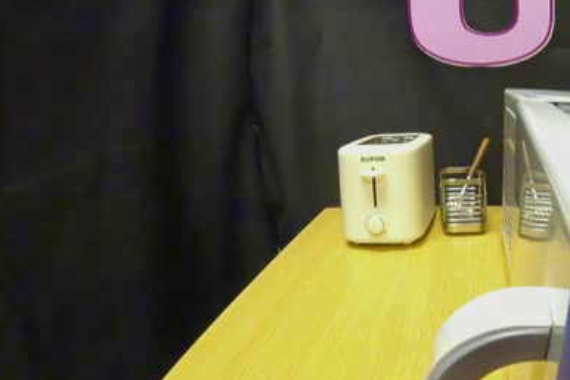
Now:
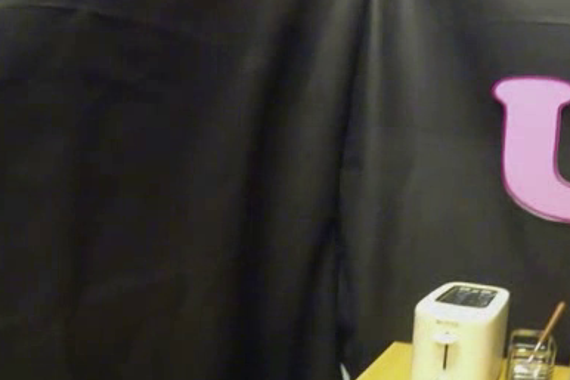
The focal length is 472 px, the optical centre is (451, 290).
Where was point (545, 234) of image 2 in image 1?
[460, 80]
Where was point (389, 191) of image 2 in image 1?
[297, 67]
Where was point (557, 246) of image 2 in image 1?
[473, 89]
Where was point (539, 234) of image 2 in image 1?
[454, 81]
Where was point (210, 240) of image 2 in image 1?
[125, 125]
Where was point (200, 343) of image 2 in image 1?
[127, 230]
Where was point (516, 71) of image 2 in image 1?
out of view
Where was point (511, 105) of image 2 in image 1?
out of view
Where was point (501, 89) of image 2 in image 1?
out of view
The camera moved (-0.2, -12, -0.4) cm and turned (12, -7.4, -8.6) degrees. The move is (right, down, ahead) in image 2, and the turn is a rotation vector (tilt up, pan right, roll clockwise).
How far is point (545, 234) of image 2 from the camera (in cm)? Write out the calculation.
In image 1: (460, 80)
Lens distortion: too large to triangulate
Estimated depth ≈ 84.7 cm
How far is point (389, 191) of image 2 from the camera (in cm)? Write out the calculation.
In image 1: (297, 67)
Lens distortion: too large to triangulate
Estimated depth ≈ 89.5 cm
